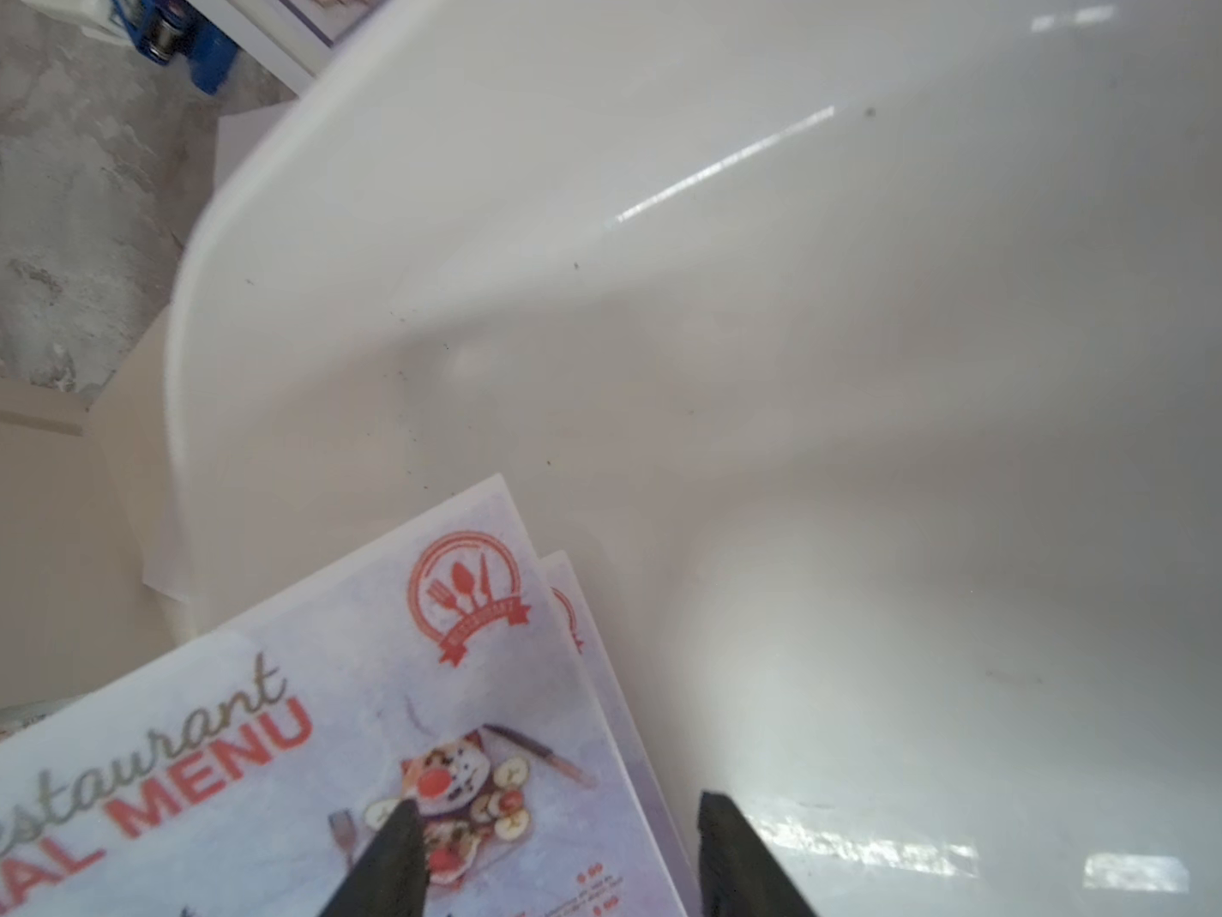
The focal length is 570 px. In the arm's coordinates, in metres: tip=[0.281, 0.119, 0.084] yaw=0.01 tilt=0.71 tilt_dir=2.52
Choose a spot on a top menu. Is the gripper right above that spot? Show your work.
Top menu: pixel (314, 755)
Going straight down, the gripper lands at: (716, 699)
Gap right in the picture ≈ -0.057 m
Gap up in the picture ≈ 0.001 m
Picture right, in the arm's axes = (cos(yaw), sin(yaw)) = (cos(0.01), sin(0.01)) = (1.000, 0.010)
Picture up, in the arm's axes = (-sin(yaw), cos(yaw)) = (-0.010, 1.000)
Move = gap right × picture right + gap up × picture up = -0.057 × (1.000, 0.010) + 0.001 × (-0.010, 1.000) = (-0.057, 0.000) m
New position = tip + move = (0.281, 0.119) + (-0.057, 0.000) = (0.224, 0.119) m
Length of the move = √((-0.057)² + 0.000²) = 0.057 m
Lined up (within 0.02 m)? 0.057 ≥ 0.02, so no
